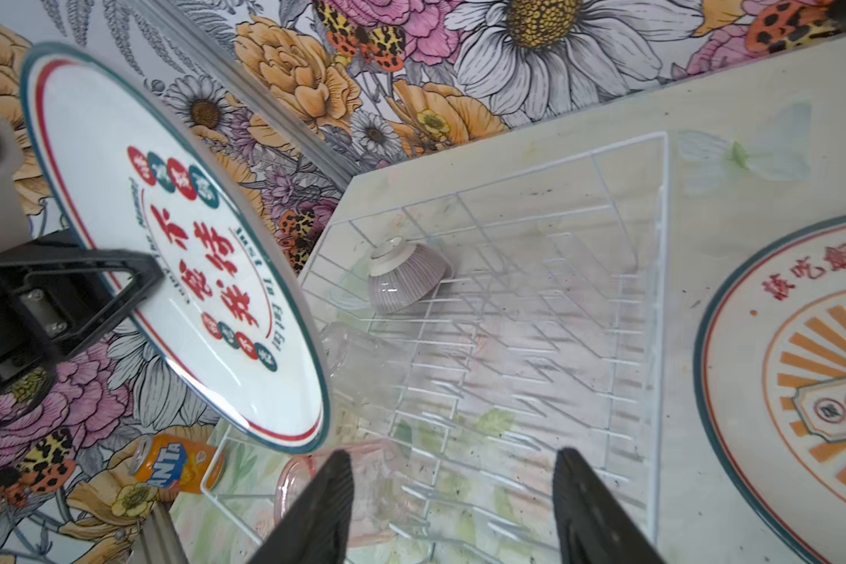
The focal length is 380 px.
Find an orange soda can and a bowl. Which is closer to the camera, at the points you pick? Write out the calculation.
Orange soda can: pixel (171, 460), depth ≈ 56.5 cm
Bowl: pixel (407, 269), depth ≈ 47.0 cm
Depths: 47.0 < 56.5
Answer: bowl
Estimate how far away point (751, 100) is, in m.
0.368
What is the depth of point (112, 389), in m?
0.671
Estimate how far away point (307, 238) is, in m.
0.920
